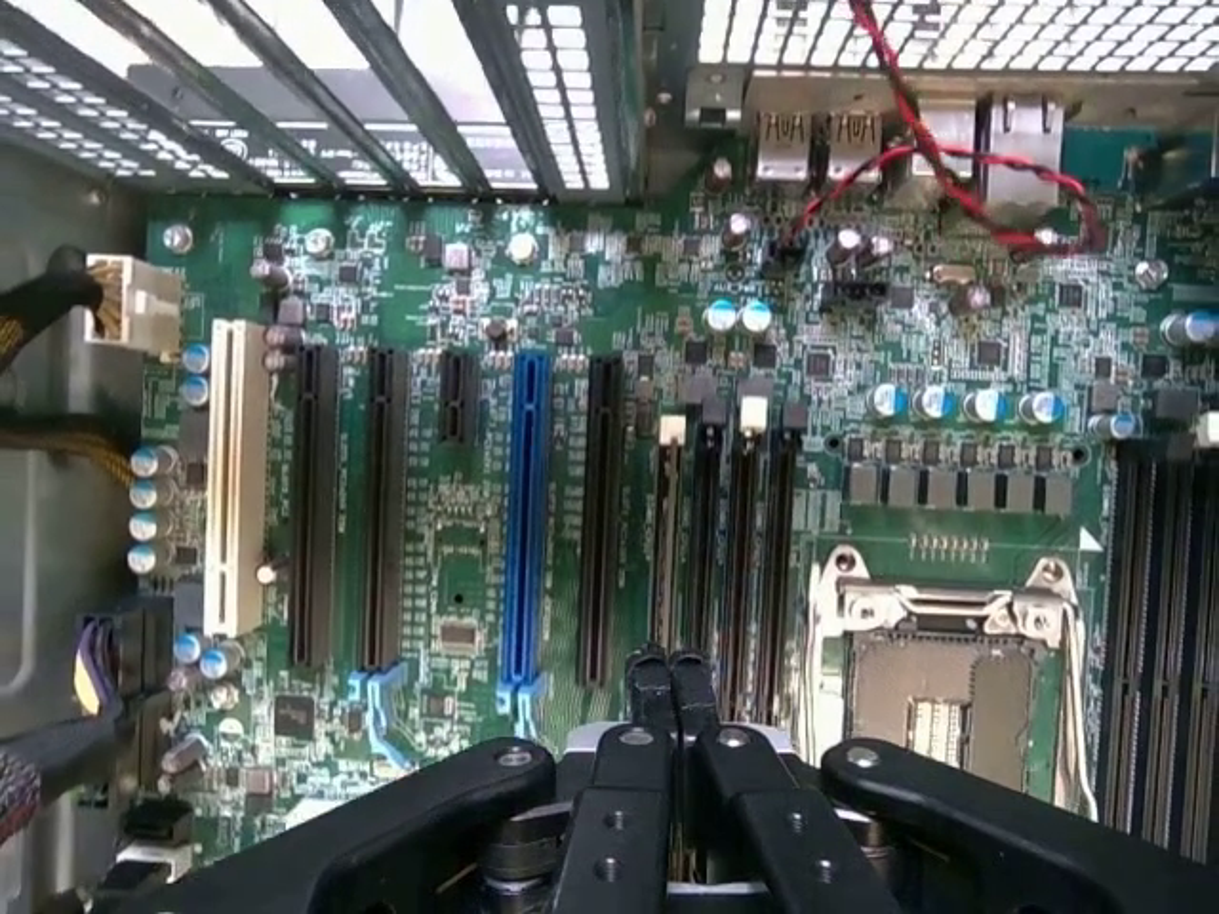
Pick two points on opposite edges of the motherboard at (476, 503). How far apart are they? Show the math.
Real size ≈ 27.0 cm
Edge pixels: (131, 522), (1113, 470)
Size in the image = √((1113 − 131)² + (522 − 470)²) = 983 px
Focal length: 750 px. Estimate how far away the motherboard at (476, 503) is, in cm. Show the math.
Depth = focal length × real size ÷ size in the image = 750 × 27.0 ÷ 983 = 20.6 cm
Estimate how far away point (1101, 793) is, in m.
0.202
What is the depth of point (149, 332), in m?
0.200
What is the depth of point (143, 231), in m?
0.216
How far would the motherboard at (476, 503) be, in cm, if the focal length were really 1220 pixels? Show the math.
Depth = focal length × real size ÷ size in the image = 1220 × 27.0 ÷ 983 = 33.5 cm
